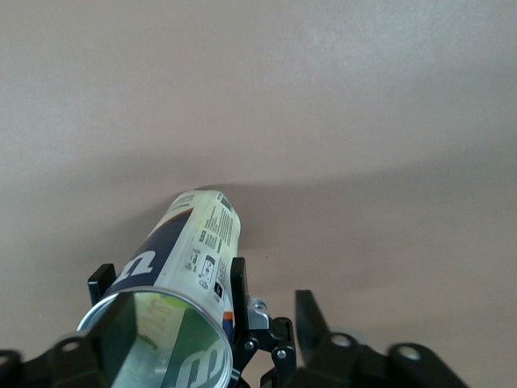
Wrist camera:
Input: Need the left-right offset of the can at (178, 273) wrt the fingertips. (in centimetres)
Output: left 1.9
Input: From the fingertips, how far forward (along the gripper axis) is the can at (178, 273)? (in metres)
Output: 0.011
